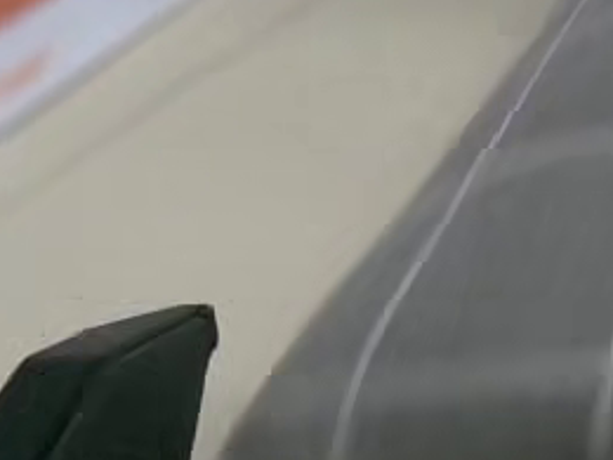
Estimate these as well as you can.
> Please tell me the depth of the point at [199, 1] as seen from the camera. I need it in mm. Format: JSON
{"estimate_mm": 357}
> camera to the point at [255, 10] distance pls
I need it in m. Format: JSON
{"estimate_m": 0.326}
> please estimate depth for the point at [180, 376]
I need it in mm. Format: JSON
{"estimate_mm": 92}
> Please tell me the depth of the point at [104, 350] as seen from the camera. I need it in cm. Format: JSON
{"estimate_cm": 8.1}
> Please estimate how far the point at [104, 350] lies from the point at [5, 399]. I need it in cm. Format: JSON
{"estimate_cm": 0.9}
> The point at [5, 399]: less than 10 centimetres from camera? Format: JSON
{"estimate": true}
